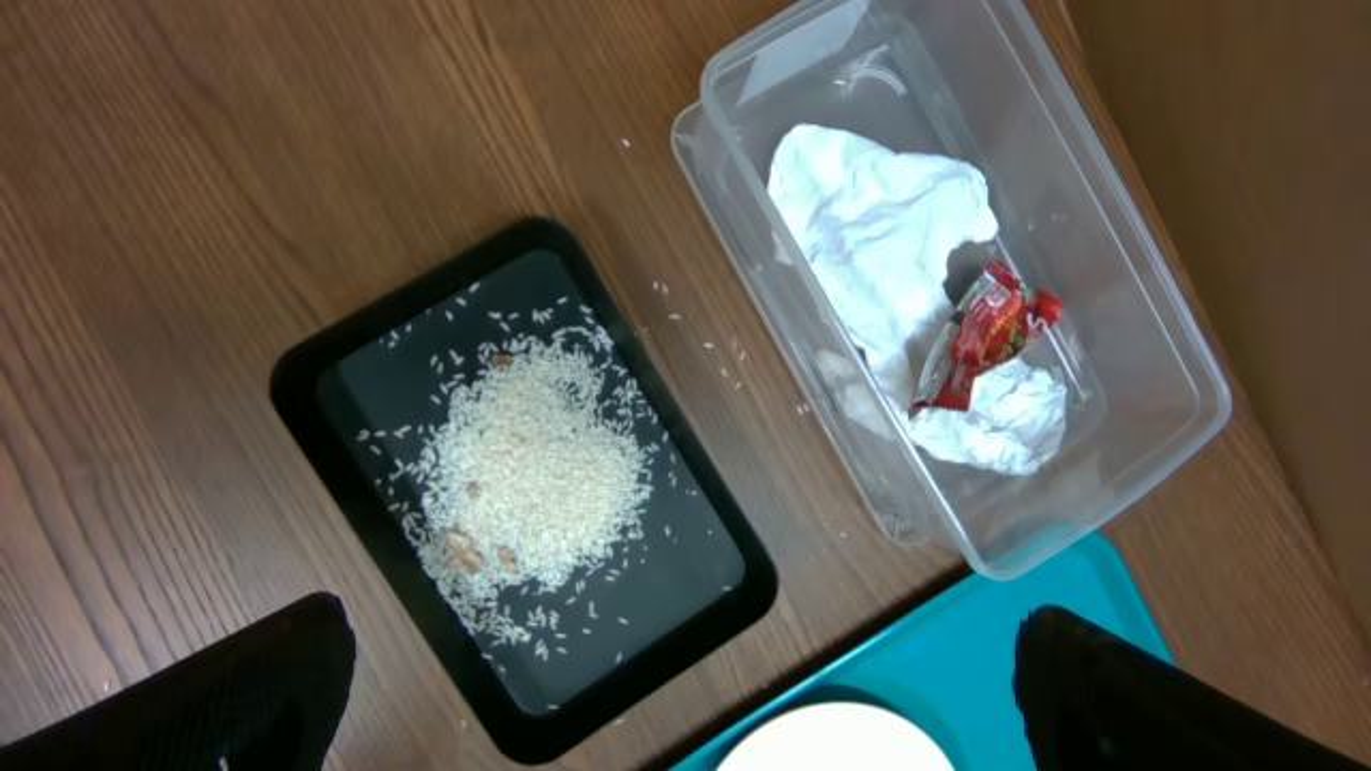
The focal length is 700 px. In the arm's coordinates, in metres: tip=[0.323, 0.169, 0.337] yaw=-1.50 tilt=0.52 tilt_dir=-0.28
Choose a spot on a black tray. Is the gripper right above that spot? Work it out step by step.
Black tray: at (354, 382)
Spot straight below the gripper: (580, 460)
Gap right in the image ≈ -0.132 m
Gap up in the image ≈ 0.045 m
Image right, in the arm's axes = (cos(yaw), sin(yaw)) = (cos(-1.50), sin(-1.50)) = (0.071, -0.997)
Image up, in the arm's axes = (-sin(yaw), cos(yaw)) = (0.997, 0.071)
Move = gap right * image right + gap up * image up = -0.132 * (0.071, -0.997) + 0.045 * (0.997, 0.071) = (0.035, 0.135) m
New position = tip + move = (0.323, 0.169) + (0.035, 0.135) = (0.358, 0.304) m
Length of the move = sqrt(0.035^2 + 0.135^2) = 0.139 m
Lined up (within 0.02 m)? 0.139 >= 0.02, so no
